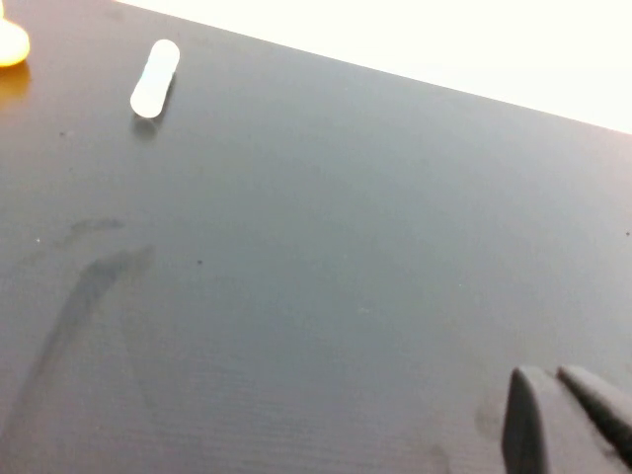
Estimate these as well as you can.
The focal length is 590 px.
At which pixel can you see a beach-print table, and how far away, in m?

Not in the image.

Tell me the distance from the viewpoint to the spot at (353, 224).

~0.389 m.

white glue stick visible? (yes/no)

Yes.

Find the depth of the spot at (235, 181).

~0.391 m.

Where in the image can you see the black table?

(316, 258)

